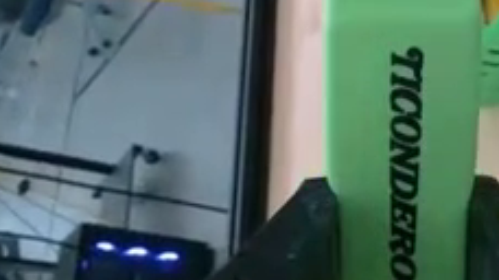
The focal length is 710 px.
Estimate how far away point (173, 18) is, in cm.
384.6
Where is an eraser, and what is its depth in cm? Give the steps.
Location: (401, 7)
Opposite edges: (327, 170), (473, 170)
Size in the image = 473 − 327 = 146 px
Physical size ≈ 2.0 cm
Depth = focal length × physical size ÷ size in the image = 710 × 2.0 ÷ 146 = 9.7 cm
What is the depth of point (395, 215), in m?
0.098
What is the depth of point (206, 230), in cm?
277.6
